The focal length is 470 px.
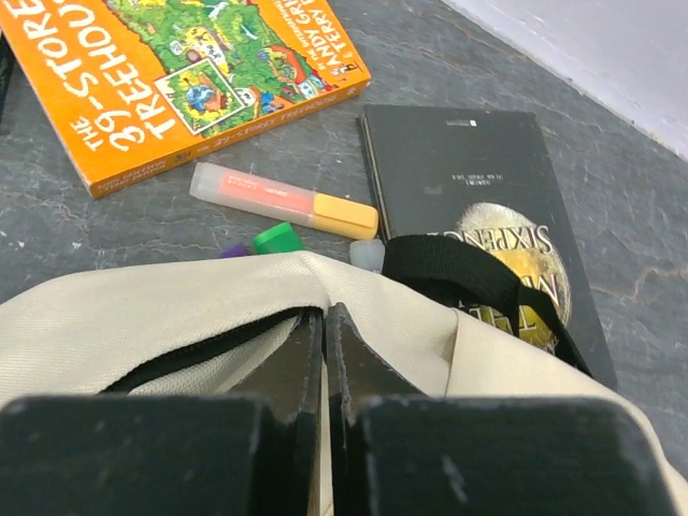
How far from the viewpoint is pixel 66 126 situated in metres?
0.238

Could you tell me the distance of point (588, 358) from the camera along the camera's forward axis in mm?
319

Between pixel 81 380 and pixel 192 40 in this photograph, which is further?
pixel 192 40

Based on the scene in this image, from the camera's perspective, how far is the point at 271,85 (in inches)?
11.54

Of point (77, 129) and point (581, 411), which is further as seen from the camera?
point (77, 129)

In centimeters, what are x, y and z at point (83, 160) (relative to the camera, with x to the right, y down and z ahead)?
(-13.7, -5.1, 23.9)

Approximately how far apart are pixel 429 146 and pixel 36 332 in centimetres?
25.8

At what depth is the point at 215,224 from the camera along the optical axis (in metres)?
0.278

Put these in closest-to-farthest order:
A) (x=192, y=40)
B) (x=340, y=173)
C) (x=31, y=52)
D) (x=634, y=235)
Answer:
1. (x=31, y=52)
2. (x=192, y=40)
3. (x=340, y=173)
4. (x=634, y=235)

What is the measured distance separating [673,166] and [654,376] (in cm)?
21.0

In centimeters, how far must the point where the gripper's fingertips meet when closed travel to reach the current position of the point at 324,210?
14.4

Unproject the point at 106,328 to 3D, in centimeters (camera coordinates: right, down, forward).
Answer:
(-9.2, 2.7, 17.6)

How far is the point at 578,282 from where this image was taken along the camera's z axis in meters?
0.337

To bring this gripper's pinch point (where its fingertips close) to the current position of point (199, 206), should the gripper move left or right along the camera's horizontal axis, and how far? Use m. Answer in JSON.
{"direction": "left", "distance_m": 0.081}

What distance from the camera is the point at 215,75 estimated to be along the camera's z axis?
280 millimetres

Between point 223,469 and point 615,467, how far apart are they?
27 millimetres

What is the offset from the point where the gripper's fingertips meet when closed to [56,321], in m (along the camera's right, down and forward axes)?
(-0.108, 0.008, 0.030)

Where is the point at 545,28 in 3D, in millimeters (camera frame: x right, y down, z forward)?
(178, -203, 414)

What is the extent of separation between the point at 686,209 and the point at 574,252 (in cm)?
17.1

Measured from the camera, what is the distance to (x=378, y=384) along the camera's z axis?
0.084 metres

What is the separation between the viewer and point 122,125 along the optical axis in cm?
25.1

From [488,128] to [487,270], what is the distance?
129 mm

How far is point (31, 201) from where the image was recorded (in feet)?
0.811

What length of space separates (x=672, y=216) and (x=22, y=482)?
50.3 centimetres

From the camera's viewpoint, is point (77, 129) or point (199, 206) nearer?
point (77, 129)

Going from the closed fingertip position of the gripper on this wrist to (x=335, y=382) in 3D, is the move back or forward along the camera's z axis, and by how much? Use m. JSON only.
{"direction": "back", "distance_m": 0.063}

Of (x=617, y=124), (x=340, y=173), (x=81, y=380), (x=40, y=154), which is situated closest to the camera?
(x=81, y=380)
